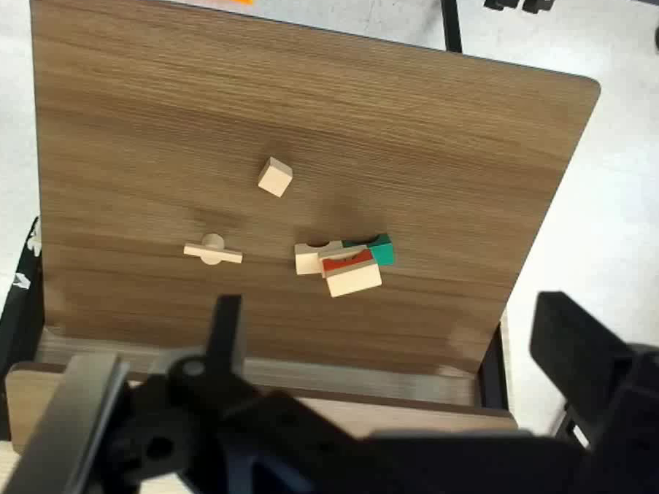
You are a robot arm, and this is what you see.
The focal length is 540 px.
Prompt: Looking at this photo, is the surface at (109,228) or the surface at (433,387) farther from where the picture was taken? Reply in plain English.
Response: Of the surface at (109,228) and the surface at (433,387), the more distant from the viewpoint is the surface at (433,387).

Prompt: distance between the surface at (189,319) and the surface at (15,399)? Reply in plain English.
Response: The surface at (189,319) and the surface at (15,399) sit about 23.1 centimetres from each other.

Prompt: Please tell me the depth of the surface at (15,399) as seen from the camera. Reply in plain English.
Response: From the look of it, the surface at (15,399) is 63.8 centimetres from the camera.

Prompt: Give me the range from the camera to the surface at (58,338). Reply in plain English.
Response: From the viewpoint of this photo, the surface at (58,338) is 73.2 centimetres away.

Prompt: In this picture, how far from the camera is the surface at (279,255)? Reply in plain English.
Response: The z-distance from the camera to the surface at (279,255) is 69.5 centimetres.

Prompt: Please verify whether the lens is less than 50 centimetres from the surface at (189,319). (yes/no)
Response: no

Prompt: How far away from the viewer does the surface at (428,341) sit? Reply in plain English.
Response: The z-distance from the camera to the surface at (428,341) is 78.3 centimetres.

